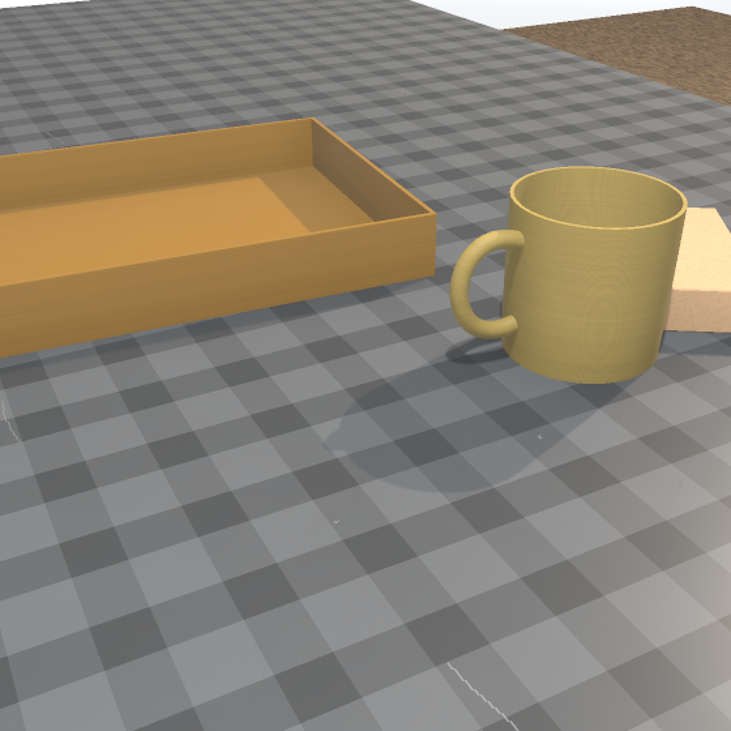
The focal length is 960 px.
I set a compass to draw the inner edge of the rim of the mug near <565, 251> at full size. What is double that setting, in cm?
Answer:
9cm
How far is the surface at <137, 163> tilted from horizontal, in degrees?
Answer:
90°
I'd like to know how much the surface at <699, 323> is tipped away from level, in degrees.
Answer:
90°
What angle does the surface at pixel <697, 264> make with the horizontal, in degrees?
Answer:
0°
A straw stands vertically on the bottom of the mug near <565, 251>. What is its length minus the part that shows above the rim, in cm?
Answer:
8cm
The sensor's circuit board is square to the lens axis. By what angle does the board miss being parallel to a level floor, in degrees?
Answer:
59°
